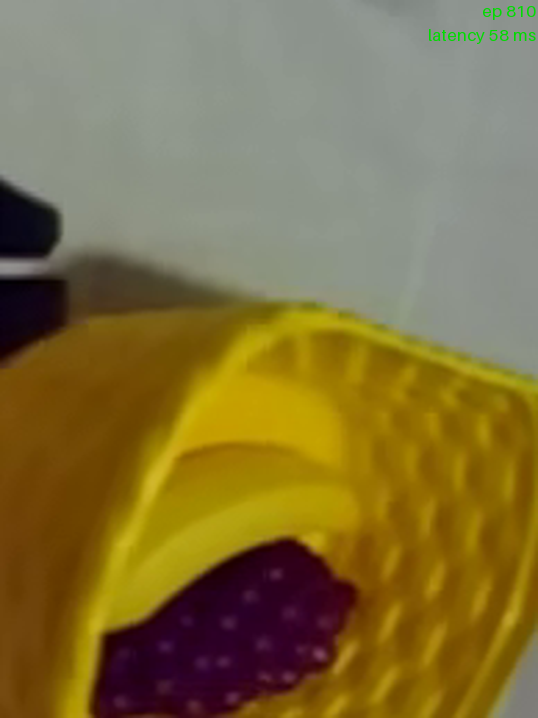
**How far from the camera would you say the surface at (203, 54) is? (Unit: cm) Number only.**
37.1

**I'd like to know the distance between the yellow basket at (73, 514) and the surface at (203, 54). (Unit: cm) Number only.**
18.3

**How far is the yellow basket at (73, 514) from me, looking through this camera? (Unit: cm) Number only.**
26.3

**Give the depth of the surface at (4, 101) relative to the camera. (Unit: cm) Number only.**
32.0

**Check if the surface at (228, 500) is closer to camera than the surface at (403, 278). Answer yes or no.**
yes

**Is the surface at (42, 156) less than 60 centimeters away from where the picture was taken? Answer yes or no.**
yes

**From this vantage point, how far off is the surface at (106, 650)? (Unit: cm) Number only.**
36.4

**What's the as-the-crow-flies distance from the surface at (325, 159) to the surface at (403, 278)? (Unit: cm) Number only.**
7.6

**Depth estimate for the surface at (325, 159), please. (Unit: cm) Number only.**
42.5

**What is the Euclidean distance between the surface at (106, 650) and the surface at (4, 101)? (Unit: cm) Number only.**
18.8

